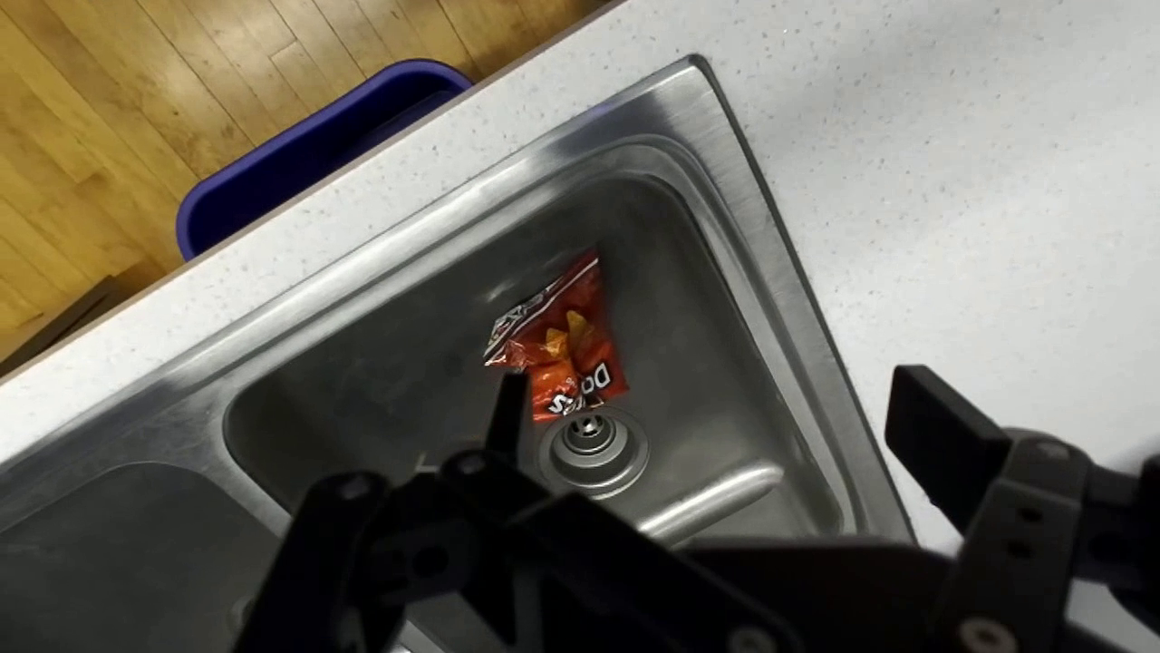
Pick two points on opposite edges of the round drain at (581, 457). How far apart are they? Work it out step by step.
True size ≈ 11.3 cm
Opposite edges: (541, 471), (643, 437)
Size in the image = √((643 - 541)² + (471 - 437)²) = 108 px
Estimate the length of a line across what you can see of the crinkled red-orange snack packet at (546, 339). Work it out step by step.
True size ≈ 10.8 cm
Opposite edges: (484, 354), (606, 326)
Size in the image = √((606 - 484)² + (354 - 326)²) = 125 px
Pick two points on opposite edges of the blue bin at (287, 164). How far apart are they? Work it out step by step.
True size ≈ 35.2 cm
Opposite edges: (177, 232), (447, 65)
Size in the image = √((447 - 177)² + (232 - 65)²) = 317 px
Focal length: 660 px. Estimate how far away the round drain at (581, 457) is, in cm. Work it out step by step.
Depth = focal length × true size / size in the image = 660 × 11.3 / 108 = 69.1 cm
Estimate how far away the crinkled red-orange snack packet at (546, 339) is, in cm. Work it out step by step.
Depth = focal length × true size / size in the image = 660 × 10.8 / 125 = 57.0 cm
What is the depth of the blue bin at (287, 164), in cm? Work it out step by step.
Depth = focal length × true size / size in the image = 660 × 35.2 / 317 = 73.3 cm
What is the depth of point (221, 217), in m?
0.772
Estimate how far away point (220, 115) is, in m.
1.153
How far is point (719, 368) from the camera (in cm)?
63.4
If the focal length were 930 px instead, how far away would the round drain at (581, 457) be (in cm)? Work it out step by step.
Depth = focal length × true size / size in the image = 930 × 11.3 / 108 = 97.3 cm
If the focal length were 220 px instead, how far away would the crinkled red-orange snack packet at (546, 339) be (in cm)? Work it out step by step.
Depth = focal length × true size / size in the image = 220 × 10.8 / 125 = 19.0 cm
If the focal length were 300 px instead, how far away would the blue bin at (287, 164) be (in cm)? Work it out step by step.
Depth = focal length × true size / size in the image = 300 × 35.2 / 317 = 33.3 cm
